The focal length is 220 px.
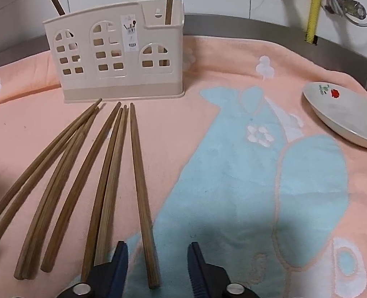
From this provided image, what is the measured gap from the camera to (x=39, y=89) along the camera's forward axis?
0.36 meters

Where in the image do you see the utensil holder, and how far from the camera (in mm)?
[117,55], 270 mm

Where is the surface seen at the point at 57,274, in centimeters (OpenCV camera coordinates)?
(-8.3, 8.1, 11.3)

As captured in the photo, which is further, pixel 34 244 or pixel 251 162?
pixel 251 162

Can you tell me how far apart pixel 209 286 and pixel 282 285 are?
7.7 cm

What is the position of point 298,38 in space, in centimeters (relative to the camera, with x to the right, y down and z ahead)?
(21.9, -21.8, 34.1)

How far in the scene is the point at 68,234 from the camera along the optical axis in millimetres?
138

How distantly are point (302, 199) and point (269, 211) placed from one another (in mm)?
39

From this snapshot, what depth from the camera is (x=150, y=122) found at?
25.9 centimetres

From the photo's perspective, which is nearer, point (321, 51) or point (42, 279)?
point (42, 279)

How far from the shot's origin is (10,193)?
16.5 cm

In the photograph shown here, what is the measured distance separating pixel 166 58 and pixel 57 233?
0.24 m

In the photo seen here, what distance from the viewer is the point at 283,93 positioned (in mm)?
348

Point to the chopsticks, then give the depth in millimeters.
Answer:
[82,178], 182 millimeters

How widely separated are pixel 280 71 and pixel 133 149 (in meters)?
0.31

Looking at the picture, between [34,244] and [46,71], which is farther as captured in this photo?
[46,71]

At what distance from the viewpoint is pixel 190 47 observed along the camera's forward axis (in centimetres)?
35.9

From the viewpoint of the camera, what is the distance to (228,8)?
341mm

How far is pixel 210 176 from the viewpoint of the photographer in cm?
19.0
